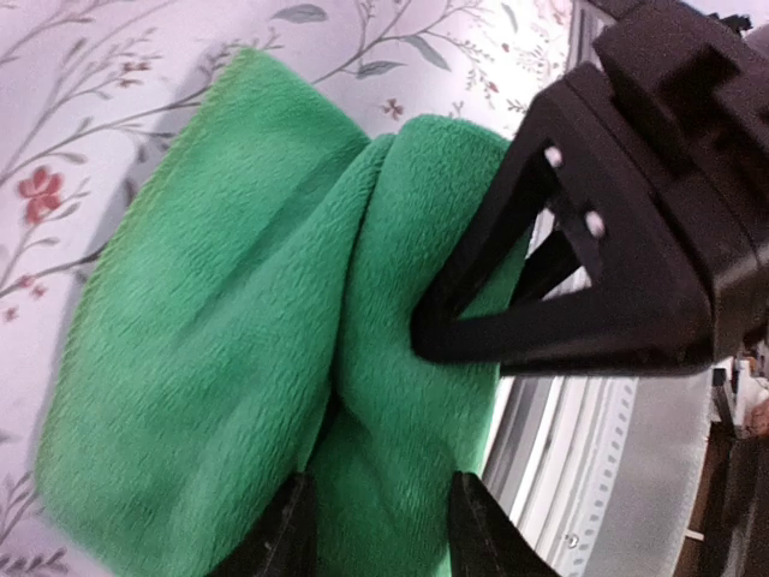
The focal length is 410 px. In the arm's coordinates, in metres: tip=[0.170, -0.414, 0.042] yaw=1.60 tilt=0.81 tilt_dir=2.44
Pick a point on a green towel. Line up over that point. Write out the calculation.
Green towel: pixel (260, 279)
Where the gripper would land: (369, 483)
Error right in the picture ≈ -0.024 m
Error up in the picture ≈ 0.054 m
Picture right, in the arm's axes = (cos(yaw), sin(yaw)) = (cos(1.60), sin(1.60)) = (-0.029, 1.000)
Picture up, in the arm's axes = (-sin(yaw), cos(yaw)) = (-1.000, -0.029)
Move = error right * picture right + error up * picture up = -0.024 * (-0.029, 1.000) + 0.054 * (-1.000, -0.029) = (-0.053, -0.026) m
Target = tip + move = (0.170, -0.414) + (-0.053, -0.026) = (0.117, -0.440) m
Distance to move = sqrt((-0.053)^2 + (-0.026)^2) = 0.059 m
Lined up before moving (within 0.02 m)? 0.059 >= 0.02, so no
